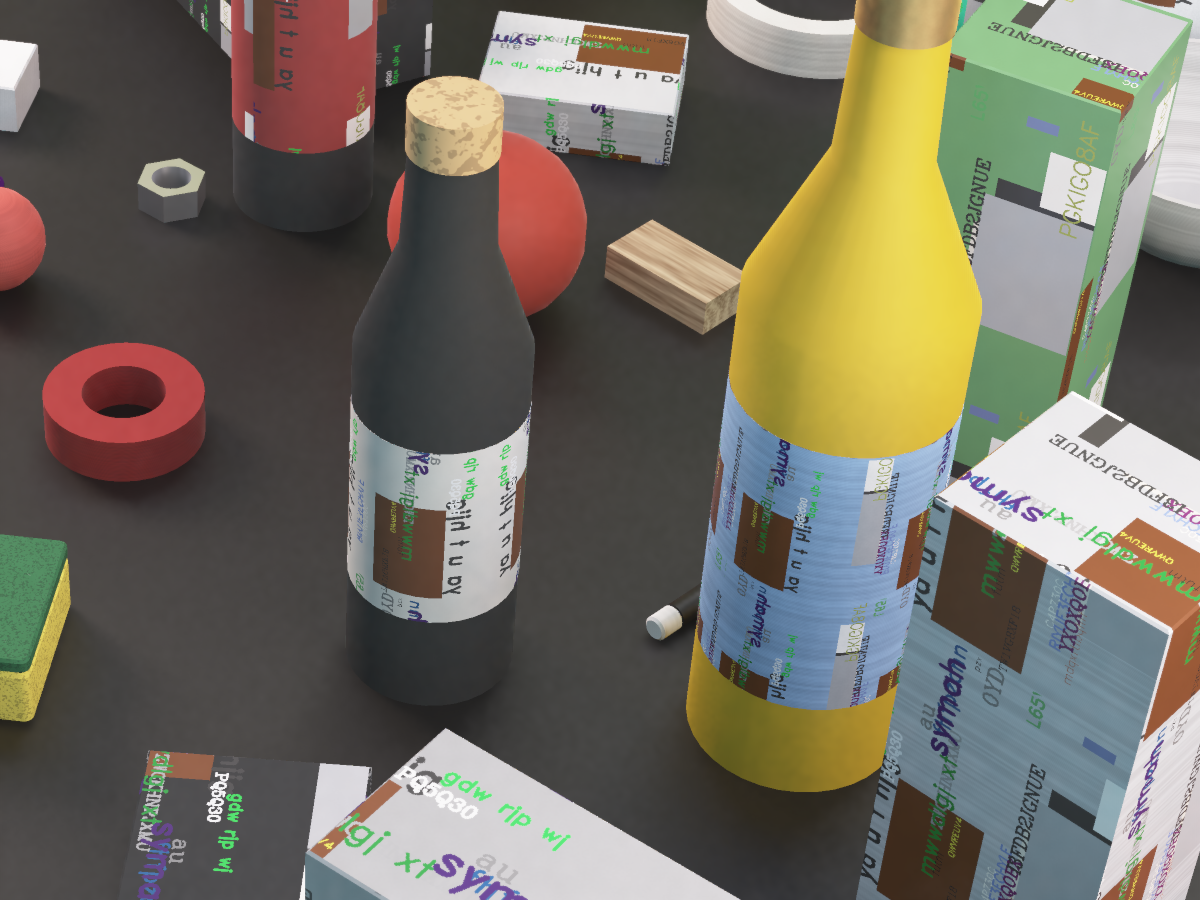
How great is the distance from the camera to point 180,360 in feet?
3.66

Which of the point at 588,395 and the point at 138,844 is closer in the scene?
the point at 138,844

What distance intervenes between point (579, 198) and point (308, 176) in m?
0.12

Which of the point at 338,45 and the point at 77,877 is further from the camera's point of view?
the point at 338,45

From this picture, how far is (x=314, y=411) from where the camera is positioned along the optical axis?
1127 mm

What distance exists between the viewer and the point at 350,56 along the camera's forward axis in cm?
117.2

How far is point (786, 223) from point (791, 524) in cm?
10.0

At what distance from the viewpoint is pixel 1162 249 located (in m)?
1.22

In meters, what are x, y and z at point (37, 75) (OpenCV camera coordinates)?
(-0.251, -0.167, 1.281)

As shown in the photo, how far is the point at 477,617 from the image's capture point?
0.99 metres

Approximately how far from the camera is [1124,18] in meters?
1.03

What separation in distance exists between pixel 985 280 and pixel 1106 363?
0.10m

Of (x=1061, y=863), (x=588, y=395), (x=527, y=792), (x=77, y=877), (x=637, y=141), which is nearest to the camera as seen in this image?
(x=527, y=792)

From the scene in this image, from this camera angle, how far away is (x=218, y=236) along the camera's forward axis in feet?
3.98

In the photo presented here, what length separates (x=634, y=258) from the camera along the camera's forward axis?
3.916 ft

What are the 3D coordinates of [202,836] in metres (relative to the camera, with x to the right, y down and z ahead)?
(-0.127, 0.123, 0.915)

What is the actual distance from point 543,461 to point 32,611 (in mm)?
221
